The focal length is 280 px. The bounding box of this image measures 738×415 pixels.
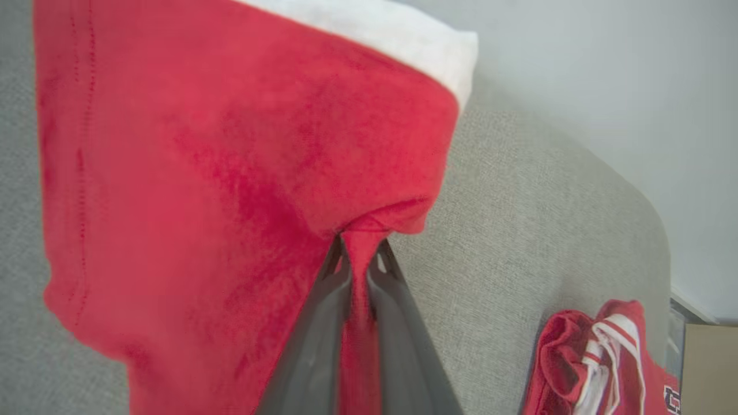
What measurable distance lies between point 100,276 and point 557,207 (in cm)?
32.0

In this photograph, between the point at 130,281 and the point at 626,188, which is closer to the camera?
the point at 130,281

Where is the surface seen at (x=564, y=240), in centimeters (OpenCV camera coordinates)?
(16.4, 0.9, 23.1)

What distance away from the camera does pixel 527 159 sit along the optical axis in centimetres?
23.9

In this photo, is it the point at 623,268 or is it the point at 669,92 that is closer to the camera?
the point at 623,268

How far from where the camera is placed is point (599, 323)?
19.0 cm

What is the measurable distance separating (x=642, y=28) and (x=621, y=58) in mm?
38

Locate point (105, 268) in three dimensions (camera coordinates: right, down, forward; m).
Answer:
(-0.137, 0.020, 0.142)

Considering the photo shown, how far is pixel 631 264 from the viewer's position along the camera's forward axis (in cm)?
25.6

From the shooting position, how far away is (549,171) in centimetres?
24.4

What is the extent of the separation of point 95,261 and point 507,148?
287 mm

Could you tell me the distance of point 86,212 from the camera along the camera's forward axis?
13.8cm

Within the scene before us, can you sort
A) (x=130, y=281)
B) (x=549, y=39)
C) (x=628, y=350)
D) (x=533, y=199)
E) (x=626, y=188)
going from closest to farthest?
(x=130, y=281)
(x=628, y=350)
(x=533, y=199)
(x=626, y=188)
(x=549, y=39)

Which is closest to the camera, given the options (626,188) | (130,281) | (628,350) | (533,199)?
(130,281)

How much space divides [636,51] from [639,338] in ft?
1.123

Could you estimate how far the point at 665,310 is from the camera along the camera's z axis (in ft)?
0.875

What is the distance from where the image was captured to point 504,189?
0.223 m

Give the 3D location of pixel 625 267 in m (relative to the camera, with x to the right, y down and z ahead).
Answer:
(0.239, 0.035, 0.252)

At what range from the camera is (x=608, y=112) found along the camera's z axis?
15.36 inches

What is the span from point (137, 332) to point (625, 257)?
0.382 m

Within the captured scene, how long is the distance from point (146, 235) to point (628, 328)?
0.300 meters

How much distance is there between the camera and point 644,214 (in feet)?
0.936
